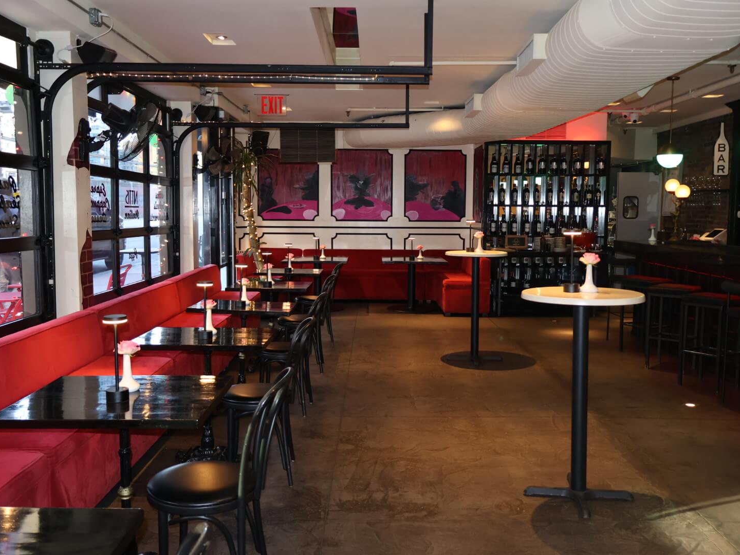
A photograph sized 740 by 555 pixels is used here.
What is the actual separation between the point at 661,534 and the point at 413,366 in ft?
11.6

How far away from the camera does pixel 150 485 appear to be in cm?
257

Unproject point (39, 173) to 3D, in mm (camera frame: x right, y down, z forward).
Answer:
(-2354, -737, 4742)

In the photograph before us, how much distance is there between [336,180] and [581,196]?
4082 mm

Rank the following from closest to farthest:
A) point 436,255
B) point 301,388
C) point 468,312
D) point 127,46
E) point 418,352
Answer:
point 301,388 → point 127,46 → point 418,352 → point 468,312 → point 436,255

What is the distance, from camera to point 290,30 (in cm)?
562

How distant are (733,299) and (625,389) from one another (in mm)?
1237

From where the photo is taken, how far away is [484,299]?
9.61 metres

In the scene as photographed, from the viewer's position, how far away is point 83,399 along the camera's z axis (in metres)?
2.98

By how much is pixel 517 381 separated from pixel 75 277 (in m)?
3.75

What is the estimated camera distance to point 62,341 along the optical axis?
409cm

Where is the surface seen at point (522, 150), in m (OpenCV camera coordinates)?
(2.33, -1.94, 10.10)

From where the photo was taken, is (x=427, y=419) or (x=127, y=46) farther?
(x=127, y=46)

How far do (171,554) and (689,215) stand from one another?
35.3 feet

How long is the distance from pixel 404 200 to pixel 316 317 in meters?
6.15

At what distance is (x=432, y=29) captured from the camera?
5.11 metres

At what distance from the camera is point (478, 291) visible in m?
6.51

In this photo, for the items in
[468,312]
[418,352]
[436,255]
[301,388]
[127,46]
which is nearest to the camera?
[301,388]

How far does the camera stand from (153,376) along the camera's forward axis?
3.35 m

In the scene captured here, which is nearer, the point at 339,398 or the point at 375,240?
the point at 339,398

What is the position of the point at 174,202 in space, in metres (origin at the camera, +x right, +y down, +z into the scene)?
(-2.31, -0.89, 7.89)

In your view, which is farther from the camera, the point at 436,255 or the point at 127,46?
the point at 436,255

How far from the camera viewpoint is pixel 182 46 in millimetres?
6223
